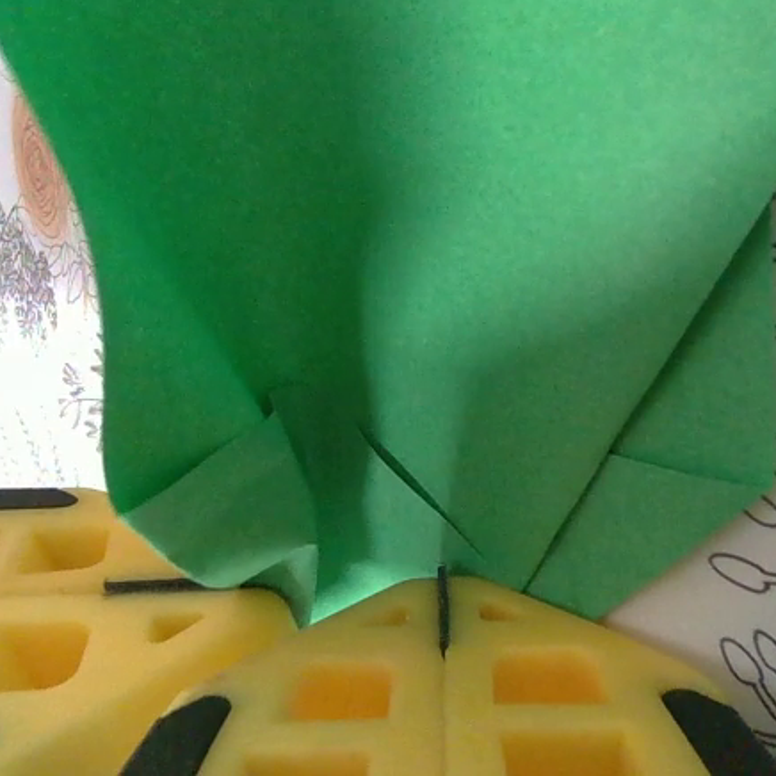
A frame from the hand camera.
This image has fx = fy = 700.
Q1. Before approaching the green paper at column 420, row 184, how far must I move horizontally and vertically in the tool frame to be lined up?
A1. Move the gripper 0.1 in left and 2.2 in up.

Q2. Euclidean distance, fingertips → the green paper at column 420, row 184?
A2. That's about 2.2 in.

